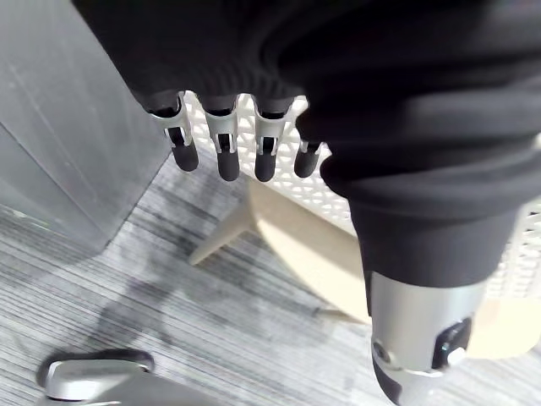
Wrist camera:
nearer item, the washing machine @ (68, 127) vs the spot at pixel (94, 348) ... The washing machine @ (68, 127)
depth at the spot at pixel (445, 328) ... 7.5 centimeters
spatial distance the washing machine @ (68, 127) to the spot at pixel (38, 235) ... 33.9 centimeters
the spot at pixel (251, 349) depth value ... 55.1 centimeters
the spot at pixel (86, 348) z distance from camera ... 46.3 centimeters
